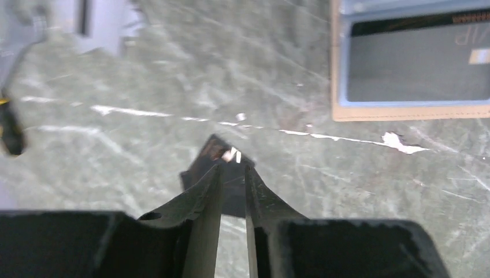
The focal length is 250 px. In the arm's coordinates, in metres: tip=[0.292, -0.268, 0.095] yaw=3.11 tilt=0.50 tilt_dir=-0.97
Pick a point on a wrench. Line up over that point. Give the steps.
Wrench: at (26, 31)
Spot straight below the gripper: (268, 116)
Offset right in the image ≈ -0.248 m
Offset up in the image ≈ 0.063 m
Image right, in the arm's axes = (cos(yaw), sin(yaw)) = (cos(3.11), sin(3.11)) = (-1.000, 0.032)
Image up, in the arm's axes = (-sin(yaw), cos(yaw)) = (-0.032, -1.000)
Move = offset right × image right + offset up × image up = -0.248 × (-1.000, 0.032) + 0.063 × (-0.032, -1.000) = (0.246, -0.071) m
Target = tip + move = (0.292, -0.268) + (0.246, -0.071) = (0.538, -0.339) m
Length of the move = √(0.246² + (-0.071)²) = 0.256 m
Lined up before moving (within 0.02 m)? 0.256 ≥ 0.02, so no
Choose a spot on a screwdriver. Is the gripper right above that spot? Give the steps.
Screwdriver: at (14, 138)
Spot straight below the gripper: (268, 116)
Offset right in the image ≈ -0.344 m
Offset up in the image ≈ -0.074 m
Image right, in the arm's axes = (cos(yaw), sin(yaw)) = (cos(3.11), sin(3.11)) = (-1.000, 0.032)
Image up, in the arm's axes = (-sin(yaw), cos(yaw)) = (-0.032, -1.000)
Move = offset right × image right + offset up × image up = -0.344 × (-1.000, 0.032) + (-0.074) × (-0.032, -1.000) = (0.346, 0.063) m
Target = tip + move = (0.292, -0.268) + (0.346, 0.063) = (0.638, -0.205) m
Length of the move = √(0.346² + 0.063²) = 0.352 m
Lined up (within 0.02 m)? 0.352 ≥ 0.02, so no
